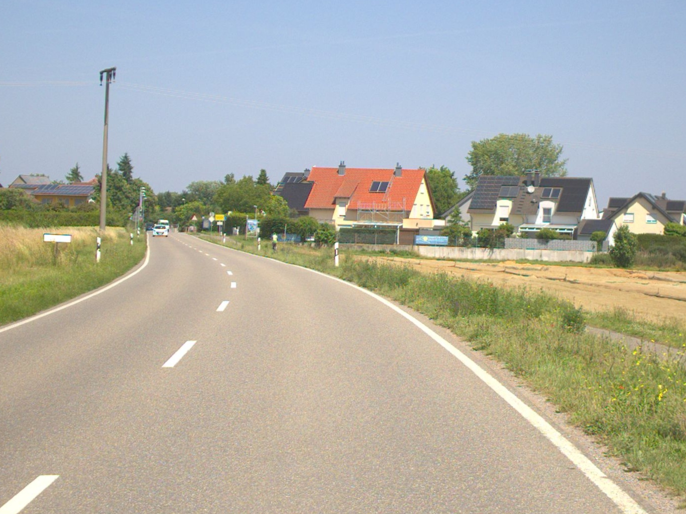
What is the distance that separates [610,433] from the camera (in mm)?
12084

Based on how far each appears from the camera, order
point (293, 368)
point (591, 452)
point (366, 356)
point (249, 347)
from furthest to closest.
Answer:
1. point (249, 347)
2. point (366, 356)
3. point (293, 368)
4. point (591, 452)

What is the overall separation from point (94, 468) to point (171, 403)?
3.91m

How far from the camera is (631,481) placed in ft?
33.6

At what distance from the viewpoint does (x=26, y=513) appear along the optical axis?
9.13 meters

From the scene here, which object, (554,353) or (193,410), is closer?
(193,410)

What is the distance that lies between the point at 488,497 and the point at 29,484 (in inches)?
107

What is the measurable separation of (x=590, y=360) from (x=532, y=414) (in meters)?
5.05

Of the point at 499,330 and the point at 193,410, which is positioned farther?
the point at 499,330

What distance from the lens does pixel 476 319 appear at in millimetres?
25039

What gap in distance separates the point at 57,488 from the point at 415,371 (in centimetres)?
822

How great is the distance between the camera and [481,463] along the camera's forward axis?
11.0 meters

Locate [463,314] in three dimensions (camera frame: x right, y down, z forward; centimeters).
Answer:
(183, 86, 2596)

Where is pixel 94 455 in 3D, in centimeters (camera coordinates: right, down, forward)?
(-164, 131, 1140)

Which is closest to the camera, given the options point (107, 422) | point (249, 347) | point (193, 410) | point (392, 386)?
point (107, 422)

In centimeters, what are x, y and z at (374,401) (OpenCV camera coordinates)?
(27, 123, 1478)

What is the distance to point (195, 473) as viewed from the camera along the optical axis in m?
10.6

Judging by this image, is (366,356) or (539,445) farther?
(366,356)

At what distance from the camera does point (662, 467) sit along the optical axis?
1035cm

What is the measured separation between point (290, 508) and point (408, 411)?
4986 mm

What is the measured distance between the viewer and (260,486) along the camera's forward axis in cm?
1003

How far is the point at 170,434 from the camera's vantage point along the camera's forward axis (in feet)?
41.0

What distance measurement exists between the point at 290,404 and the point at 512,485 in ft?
15.6
